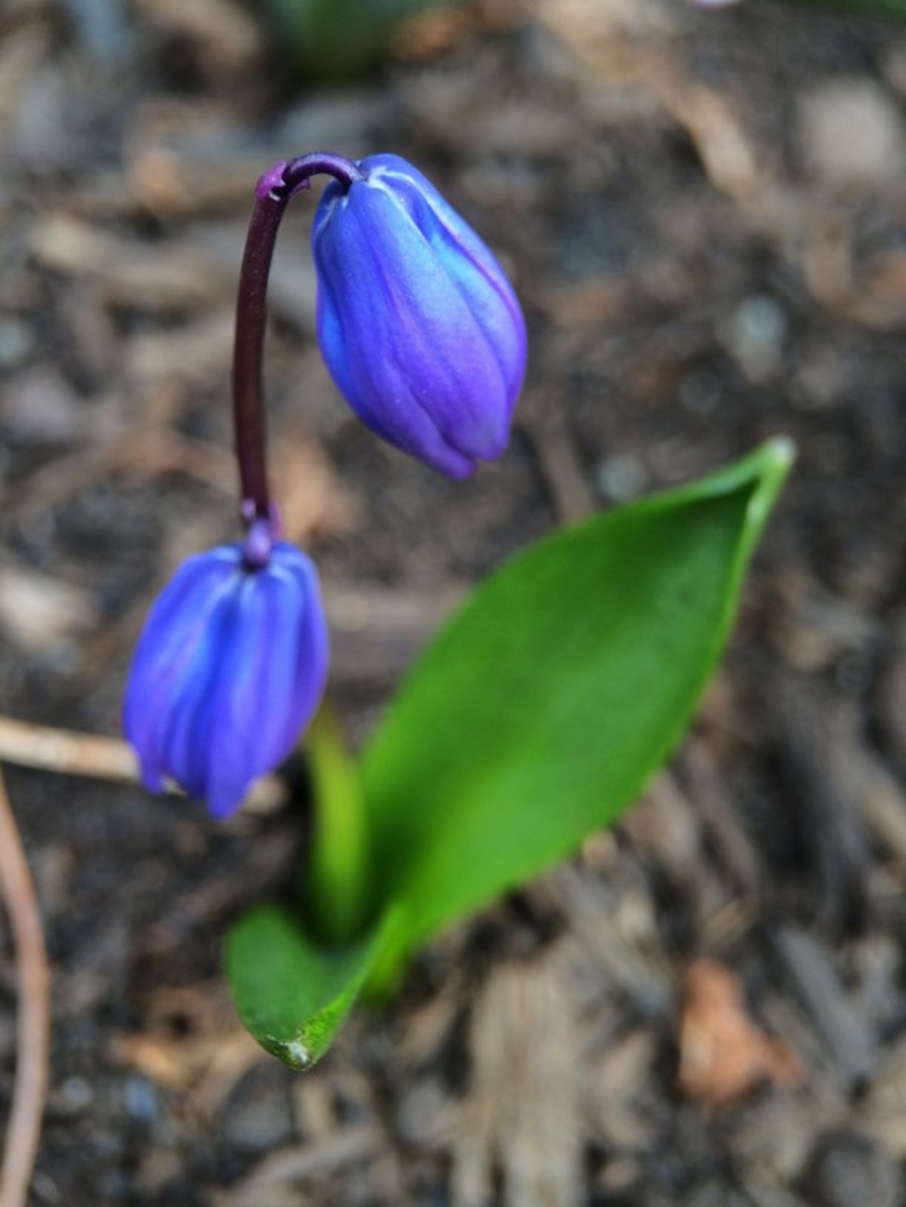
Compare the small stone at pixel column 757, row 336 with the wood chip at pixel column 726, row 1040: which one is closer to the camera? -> The wood chip.
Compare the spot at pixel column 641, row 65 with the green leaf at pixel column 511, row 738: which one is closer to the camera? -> The green leaf at pixel column 511, row 738.
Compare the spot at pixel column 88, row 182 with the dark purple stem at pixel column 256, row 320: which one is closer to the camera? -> The dark purple stem at pixel column 256, row 320.
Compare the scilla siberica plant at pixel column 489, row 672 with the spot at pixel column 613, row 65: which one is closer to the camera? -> The scilla siberica plant at pixel column 489, row 672.
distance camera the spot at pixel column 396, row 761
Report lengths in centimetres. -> 12.2 cm.
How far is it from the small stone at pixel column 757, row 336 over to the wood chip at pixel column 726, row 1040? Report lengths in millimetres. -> 53 mm.
